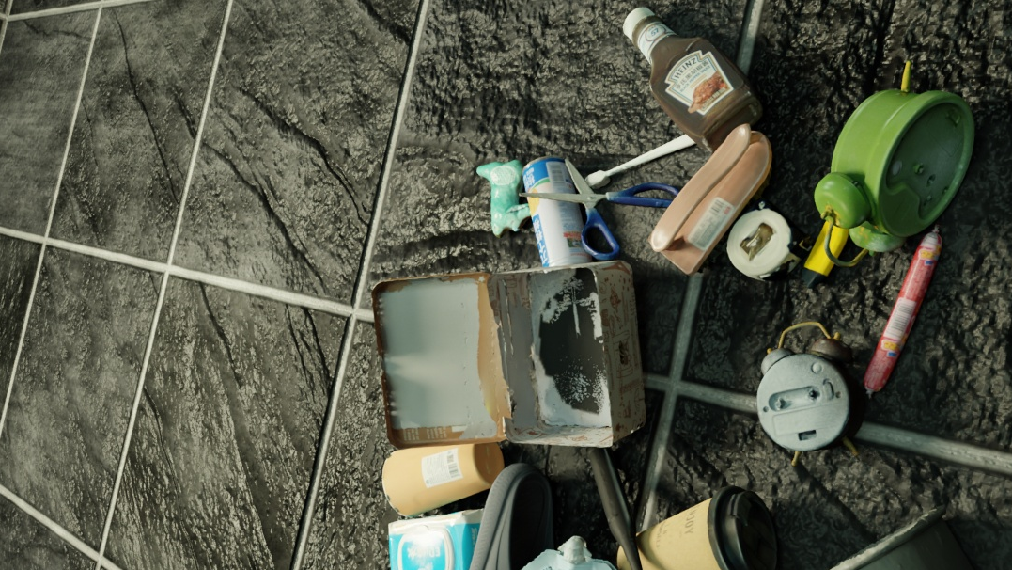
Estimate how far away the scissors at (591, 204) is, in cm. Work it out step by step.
Edges: (532, 187), (612, 260)
Real size parallel to the image plane ≈ 11.0 cm
Size in the image = √((612 − 532)² + (260 − 187)²) = 108 px
Focal length ≈ 860 px
Depth = focal length × real size / size in the image = 860 × 11.0 / 108 = 87.6 cm
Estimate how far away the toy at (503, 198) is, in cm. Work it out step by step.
Edges: (496, 161), (516, 231)
Real size parallel to the image plane ≈ 8.4 cm
Size in the image = √((516 − 496)² + (231 − 161)²) = 73 px
Depth = focal length × real size / size in the image = 860 × 8.4 / 73 = 99.0 cm
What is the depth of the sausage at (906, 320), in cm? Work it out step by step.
Edges: (938, 229), (870, 394)
Real size parallel to the image plane ≈ 15.0 cm
Size in the image = √((938 − 870)² + (394 − 229)²) = 178 px
Depth = focal length × real size / size in the image = 860 × 15.0 / 178 = 72.5 cm
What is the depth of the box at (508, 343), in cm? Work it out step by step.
Edges: (379, 353), (641, 355)
Real size parallel to the image plane ≈ 26.6 cm
Size in the image = √((641 − 379)² + (355 − 353)²) = 262 px
Depth = focal length × real size / size in the image = 860 × 26.6 / 262 = 87.3 cm
